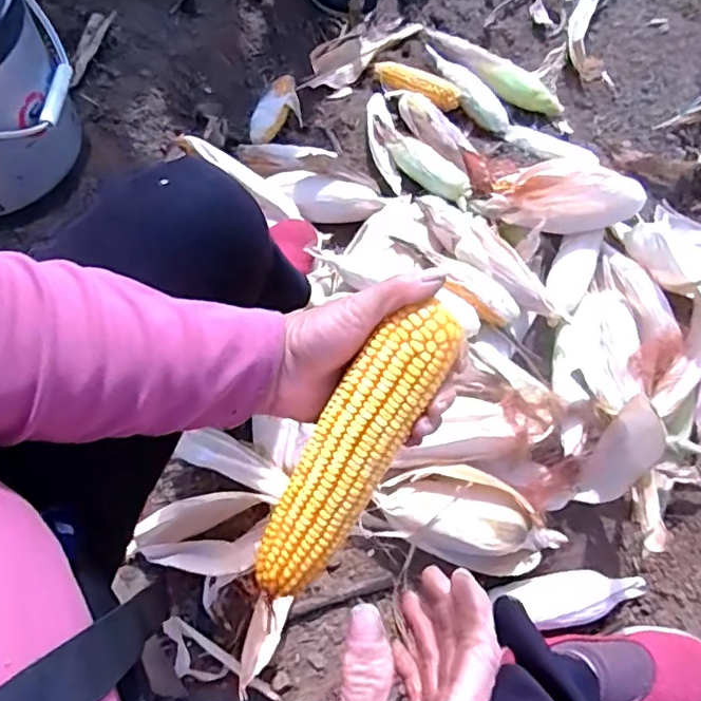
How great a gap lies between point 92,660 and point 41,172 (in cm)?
79.5

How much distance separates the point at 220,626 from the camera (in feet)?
2.440

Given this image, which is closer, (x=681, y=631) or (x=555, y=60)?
(x=681, y=631)

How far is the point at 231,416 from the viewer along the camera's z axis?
372 mm

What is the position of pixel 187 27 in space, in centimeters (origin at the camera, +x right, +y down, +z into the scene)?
(-31.0, -61.2, 110.5)

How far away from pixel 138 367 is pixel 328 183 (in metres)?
0.638

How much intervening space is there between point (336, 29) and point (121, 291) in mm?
1035

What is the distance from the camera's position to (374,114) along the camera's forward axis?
40.04 inches

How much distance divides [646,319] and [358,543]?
50.8 centimetres

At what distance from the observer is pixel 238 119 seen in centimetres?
109.1

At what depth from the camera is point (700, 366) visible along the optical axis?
33.64 inches

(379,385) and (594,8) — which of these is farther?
(594,8)

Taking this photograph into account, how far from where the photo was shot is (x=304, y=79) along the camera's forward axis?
108.8 cm

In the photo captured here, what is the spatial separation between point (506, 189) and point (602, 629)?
1.955 ft

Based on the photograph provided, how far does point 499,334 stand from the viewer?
0.824 metres

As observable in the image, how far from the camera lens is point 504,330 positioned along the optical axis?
81.9 centimetres

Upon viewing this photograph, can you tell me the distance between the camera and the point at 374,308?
0.352m

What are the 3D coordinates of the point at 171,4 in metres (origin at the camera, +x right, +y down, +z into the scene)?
(-0.349, -0.674, 1.132)

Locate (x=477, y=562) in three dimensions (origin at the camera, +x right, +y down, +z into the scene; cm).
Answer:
(15.8, 26.1, 76.8)

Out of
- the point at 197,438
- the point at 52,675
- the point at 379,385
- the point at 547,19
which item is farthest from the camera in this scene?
the point at 547,19

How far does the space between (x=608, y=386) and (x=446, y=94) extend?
559 millimetres

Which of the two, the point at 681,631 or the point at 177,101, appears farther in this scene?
the point at 177,101

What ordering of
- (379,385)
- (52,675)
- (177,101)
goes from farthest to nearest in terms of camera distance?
1. (177,101)
2. (379,385)
3. (52,675)
